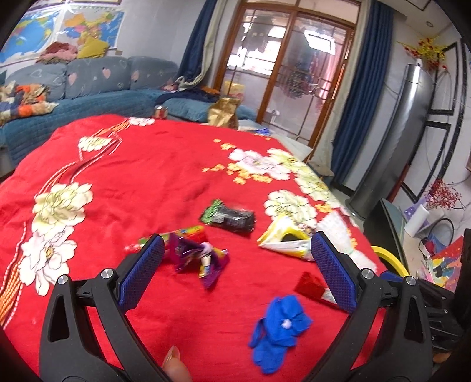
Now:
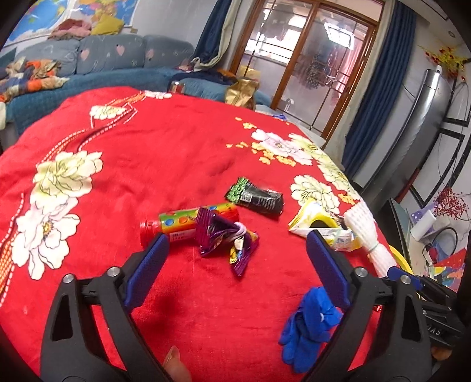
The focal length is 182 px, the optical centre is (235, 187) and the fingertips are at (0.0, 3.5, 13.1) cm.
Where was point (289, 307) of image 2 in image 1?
[257, 314]
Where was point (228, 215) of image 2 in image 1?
[197, 237]
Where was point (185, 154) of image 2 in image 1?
[164, 181]
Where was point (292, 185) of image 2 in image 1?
[266, 202]
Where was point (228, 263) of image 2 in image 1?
[198, 278]
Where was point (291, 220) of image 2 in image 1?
[260, 236]
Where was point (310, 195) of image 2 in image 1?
[285, 209]
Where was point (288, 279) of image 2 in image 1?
[257, 290]
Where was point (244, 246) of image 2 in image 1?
[213, 263]
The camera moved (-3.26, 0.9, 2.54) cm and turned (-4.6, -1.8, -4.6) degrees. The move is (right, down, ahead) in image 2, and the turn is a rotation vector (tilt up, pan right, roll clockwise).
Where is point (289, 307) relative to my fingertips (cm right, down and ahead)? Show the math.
Match in image 1: (257, 314)
Lens distortion: too large to triangulate
Estimated depth ≈ 14.0 cm
Right of the camera ≈ 5.2 cm
Down from the camera ≈ 11.5 cm
Offset = (right, down, depth) - fingertips = (5.2, 11.5, 14.0) - (0.0, 3.5, 13.1) = (5.2, 8.0, 0.9) cm
Between the fingers? no
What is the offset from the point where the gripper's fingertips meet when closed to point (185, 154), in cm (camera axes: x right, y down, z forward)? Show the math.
Match in image 1: (164, 181)
Lens distortion: too large to triangulate
Estimated depth ≈ 26.5 cm
Right of the camera ≈ -7.4 cm
Down from the camera ≈ -5.0 cm
Offset = (right, down, depth) - fingertips = (-7.4, -5.0, 26.5) - (0.0, 3.5, 13.1) = (-7.4, -8.5, 13.4) cm
Between the fingers? no
